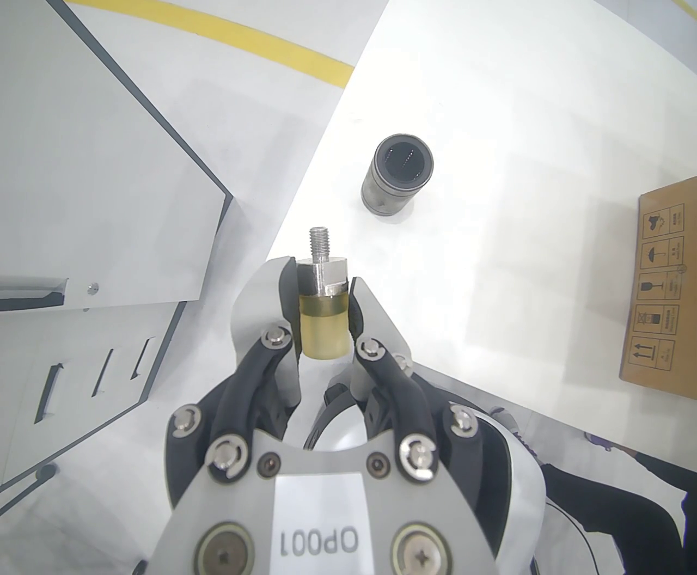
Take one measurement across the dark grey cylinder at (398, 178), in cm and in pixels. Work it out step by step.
Physical span ~ 4.7 cm
Edge pixels: (374, 155), (415, 194)
Span in the image = sqrt((415 - 374)**2 + (194 - 155)**2) = 57 px
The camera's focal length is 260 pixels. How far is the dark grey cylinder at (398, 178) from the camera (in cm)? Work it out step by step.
Depth = focal length * physical span / span in the image = 260 * 4.7 / 57 = 21.4 cm
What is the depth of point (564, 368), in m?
0.28
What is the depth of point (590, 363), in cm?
28.6
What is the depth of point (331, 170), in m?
0.28
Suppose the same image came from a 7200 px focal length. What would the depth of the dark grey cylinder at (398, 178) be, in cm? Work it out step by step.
Depth = focal length * physical span / span in the image = 7200 * 4.7 / 57 = 593.7 cm
